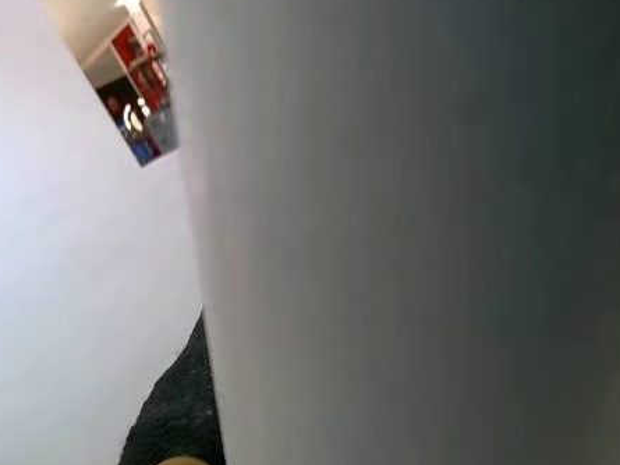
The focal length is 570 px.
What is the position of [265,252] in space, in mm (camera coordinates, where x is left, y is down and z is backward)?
(4, 2, -54)

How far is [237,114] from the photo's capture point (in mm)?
52

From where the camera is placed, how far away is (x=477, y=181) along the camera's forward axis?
0.04 m

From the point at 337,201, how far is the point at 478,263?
1.3 cm

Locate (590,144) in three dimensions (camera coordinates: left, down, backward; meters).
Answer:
(-0.022, -0.007, -0.043)

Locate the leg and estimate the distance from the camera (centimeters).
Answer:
(436,240), 4.8 centimeters

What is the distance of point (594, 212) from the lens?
0.147ft

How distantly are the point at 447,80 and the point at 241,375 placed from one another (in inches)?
1.50

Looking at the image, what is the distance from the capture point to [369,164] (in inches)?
1.86

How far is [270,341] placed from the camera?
5.8cm

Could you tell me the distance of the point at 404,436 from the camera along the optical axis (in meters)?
0.06

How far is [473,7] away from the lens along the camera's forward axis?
0.04 meters

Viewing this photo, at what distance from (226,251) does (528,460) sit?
36 millimetres

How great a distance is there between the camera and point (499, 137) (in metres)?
0.04
